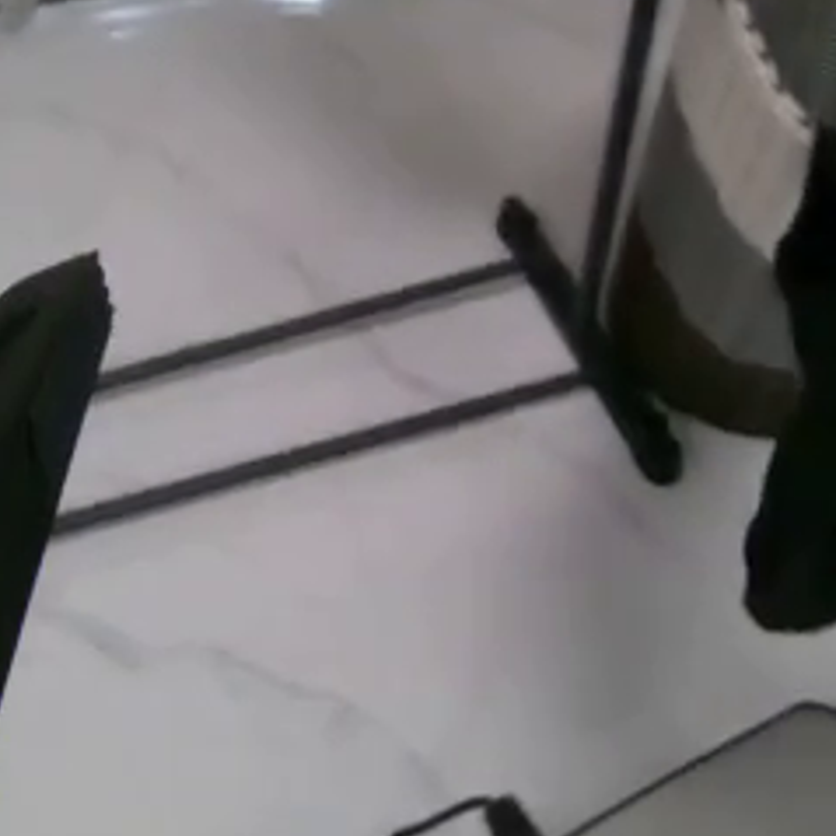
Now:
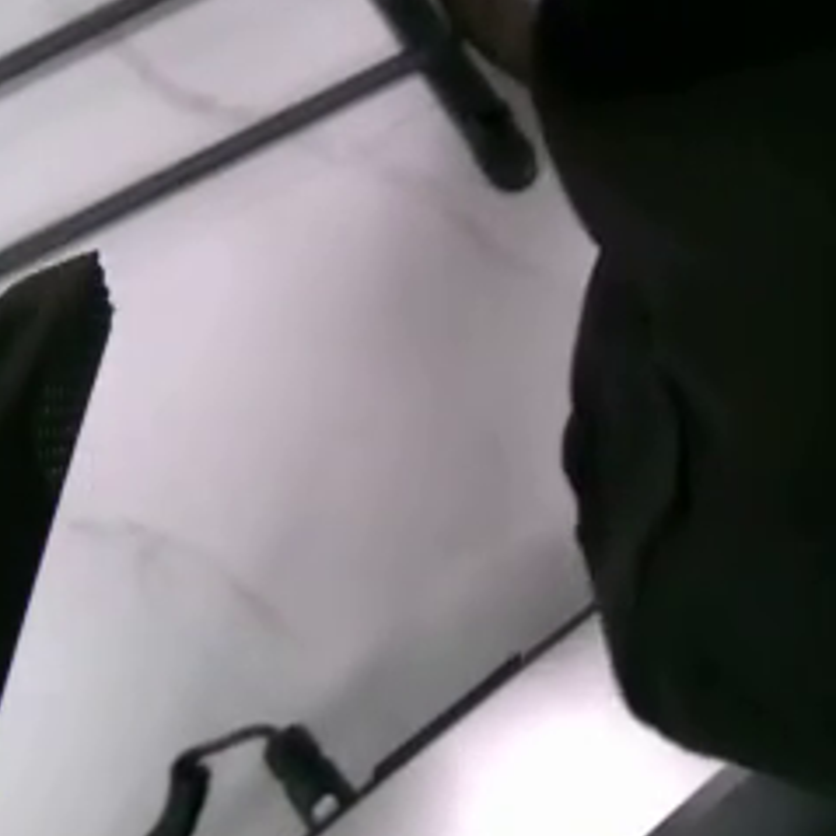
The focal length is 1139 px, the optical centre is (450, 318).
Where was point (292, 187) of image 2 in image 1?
[486, 453]
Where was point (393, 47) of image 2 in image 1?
[573, 366]
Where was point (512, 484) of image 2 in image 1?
[649, 712]
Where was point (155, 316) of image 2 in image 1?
[368, 532]
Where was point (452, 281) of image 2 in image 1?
[609, 544]
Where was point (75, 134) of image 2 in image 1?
[320, 389]
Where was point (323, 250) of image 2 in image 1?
[507, 504]
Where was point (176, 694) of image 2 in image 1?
out of view
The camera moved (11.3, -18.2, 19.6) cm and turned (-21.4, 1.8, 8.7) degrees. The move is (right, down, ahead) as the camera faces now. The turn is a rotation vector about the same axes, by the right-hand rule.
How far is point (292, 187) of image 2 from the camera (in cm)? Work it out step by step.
In image 1: (486, 453)
Lens distortion: small
Corrected for the turn = (486, 453) rotated by (21.4, -1.8, -8.7) degrees = (438, 18)
Shift in y = 18 - 187 = -169 px
Pixels from centre = 18 - 318 = -300 px
Depth = (focal length × move down - pixels from centre × move ahead) / shift = (1139 × (-18.2) - (-300) × 19.6) / (-169) = (-20729.8 - (-5880)) / (-169) = -14849.8 / (-169) = 87.9 cm
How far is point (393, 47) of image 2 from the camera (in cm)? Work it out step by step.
In image 1: (573, 366)
Lens distortion: small
Corrected for the turn = (573, 366) rotated by (21.4, -1.8, -8.7) degrees = (515, -90)
Shift in y = -90 - 47 = -137 px
Pixels from centre = -90 - 318 = -408 px
Depth = (focal length × move down - pixels from centre × move ahead) / shift = (1139 × (-18.2) - (-408) × 19.6) / (-137) = (-20729.8 - (-7996.8)) / (-137) = -12733 / (-137) = 92.9 cm
